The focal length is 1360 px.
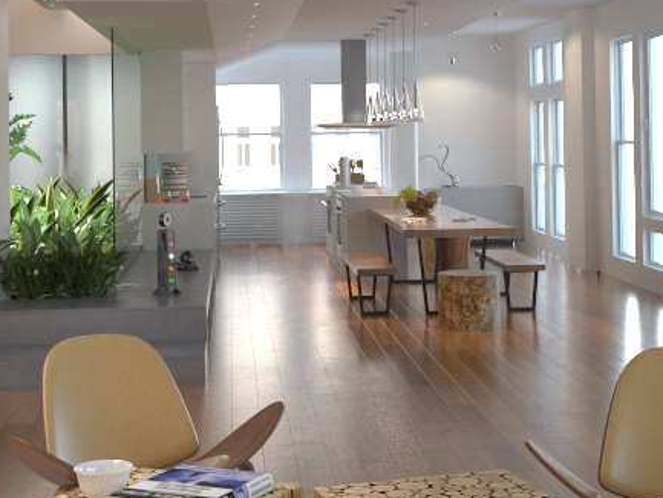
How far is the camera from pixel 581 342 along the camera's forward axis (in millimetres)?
9347

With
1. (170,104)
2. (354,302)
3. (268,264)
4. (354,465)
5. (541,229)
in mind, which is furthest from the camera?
(541,229)

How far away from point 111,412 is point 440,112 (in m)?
13.2

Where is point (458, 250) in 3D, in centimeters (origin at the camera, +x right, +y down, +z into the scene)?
(123, 1, 1321)

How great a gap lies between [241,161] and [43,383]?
13502mm

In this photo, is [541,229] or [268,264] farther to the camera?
[541,229]

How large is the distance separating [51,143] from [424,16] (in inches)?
156

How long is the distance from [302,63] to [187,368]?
10.4 meters

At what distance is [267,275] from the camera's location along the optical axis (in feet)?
46.5

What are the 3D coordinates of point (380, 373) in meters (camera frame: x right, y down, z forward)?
(0.30, 0.74, 8.33)

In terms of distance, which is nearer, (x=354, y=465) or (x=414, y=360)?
(x=354, y=465)

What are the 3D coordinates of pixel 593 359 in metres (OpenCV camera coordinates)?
(1.66, 0.69, 8.66)

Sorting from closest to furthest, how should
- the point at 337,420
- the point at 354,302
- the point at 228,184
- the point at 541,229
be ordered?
the point at 337,420, the point at 354,302, the point at 541,229, the point at 228,184

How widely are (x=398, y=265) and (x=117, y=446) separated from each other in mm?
8720

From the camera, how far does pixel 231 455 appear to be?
4.62m

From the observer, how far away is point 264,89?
1816cm

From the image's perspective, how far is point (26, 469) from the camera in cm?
613

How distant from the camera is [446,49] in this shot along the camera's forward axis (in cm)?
1762

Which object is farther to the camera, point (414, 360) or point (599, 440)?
point (414, 360)

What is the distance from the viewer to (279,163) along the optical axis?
18216 millimetres

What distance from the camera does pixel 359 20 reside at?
12.8m

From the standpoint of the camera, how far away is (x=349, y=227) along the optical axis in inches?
526

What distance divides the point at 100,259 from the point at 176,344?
1.15 m
